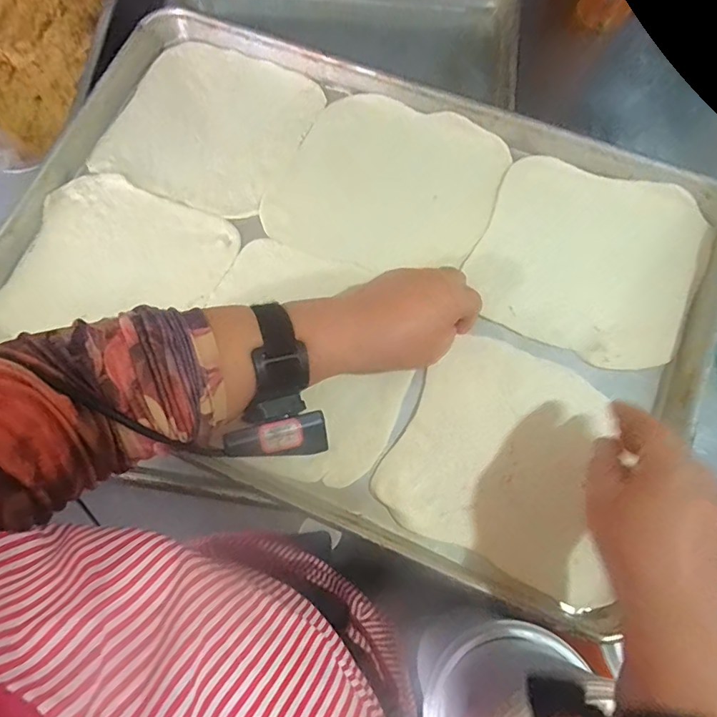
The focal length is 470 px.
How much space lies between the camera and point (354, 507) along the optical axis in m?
0.366

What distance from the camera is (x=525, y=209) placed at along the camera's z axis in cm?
45.8

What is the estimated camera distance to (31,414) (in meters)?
0.224

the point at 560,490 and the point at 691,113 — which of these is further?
the point at 691,113

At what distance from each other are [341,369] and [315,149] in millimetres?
271

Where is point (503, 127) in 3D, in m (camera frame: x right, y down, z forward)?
(0.137, -0.219, 0.472)

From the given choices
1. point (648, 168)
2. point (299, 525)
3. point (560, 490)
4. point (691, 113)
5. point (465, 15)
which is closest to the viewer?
point (560, 490)

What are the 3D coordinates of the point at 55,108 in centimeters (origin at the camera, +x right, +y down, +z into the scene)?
(-35.1, -28.8, 54.0)

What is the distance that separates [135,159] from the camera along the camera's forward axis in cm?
46.5

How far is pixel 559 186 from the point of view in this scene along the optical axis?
0.467 meters

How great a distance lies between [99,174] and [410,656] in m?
1.117

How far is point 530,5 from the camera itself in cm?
76.4

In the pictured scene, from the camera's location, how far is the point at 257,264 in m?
0.434

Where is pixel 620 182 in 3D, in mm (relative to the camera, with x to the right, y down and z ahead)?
(245, -164, 468)

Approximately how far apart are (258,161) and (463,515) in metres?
0.378

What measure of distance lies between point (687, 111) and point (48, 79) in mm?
810

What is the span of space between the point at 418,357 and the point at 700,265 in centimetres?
28.6

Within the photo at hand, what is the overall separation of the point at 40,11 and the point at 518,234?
58.0 cm

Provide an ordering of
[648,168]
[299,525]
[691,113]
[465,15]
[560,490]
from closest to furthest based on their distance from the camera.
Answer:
[560,490]
[648,168]
[465,15]
[691,113]
[299,525]

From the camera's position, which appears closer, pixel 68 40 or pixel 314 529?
pixel 68 40

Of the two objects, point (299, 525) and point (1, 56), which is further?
point (299, 525)

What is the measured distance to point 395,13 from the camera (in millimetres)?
606

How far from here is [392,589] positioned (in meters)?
1.139
